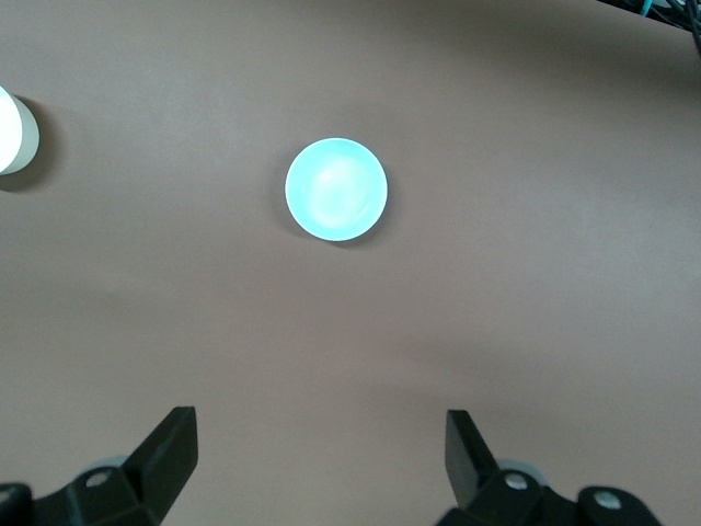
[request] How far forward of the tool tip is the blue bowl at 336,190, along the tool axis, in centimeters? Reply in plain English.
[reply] The blue bowl at 336,190: 38.4 cm.
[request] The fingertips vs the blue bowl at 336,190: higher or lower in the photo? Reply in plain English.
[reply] The fingertips are lower in the photo.
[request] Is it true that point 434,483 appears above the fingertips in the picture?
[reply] No.
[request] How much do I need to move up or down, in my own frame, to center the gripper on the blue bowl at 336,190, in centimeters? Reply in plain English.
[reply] 11.0 cm up relative to the gripper axis.
